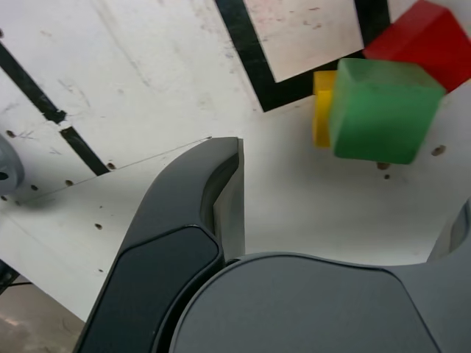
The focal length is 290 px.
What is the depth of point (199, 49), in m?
0.206
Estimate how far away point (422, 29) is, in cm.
14.7
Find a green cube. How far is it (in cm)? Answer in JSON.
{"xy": [385, 102], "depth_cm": 12.9}
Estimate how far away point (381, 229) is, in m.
0.280
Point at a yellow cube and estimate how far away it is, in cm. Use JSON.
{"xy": [324, 79], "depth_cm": 19.0}
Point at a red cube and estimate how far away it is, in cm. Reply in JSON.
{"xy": [425, 37], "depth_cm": 14.8}
